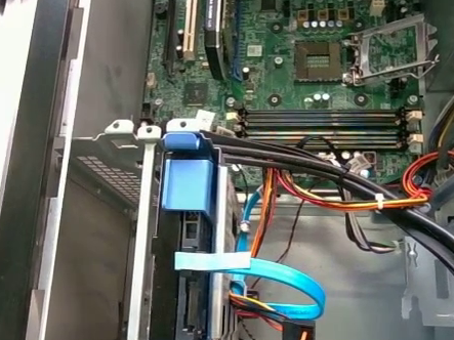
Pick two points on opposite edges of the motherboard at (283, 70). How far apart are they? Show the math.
True span ≈ 24.3 cm
Opposite edges: (150, 60), (418, 82)
Span in pixels = sqrt((418 - 150)^2 + (82 - 60)^2) = 269 px
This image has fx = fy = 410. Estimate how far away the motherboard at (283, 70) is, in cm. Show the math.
Depth = focal length * true span / span in pixels = 410 * 24.3 / 269 = 37.0 cm
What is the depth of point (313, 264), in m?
0.344
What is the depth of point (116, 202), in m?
0.320
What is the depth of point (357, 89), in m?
0.354
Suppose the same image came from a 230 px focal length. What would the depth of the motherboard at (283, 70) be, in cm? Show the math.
Depth = focal length * true span / span in pixels = 230 * 24.3 / 269 = 20.8 cm
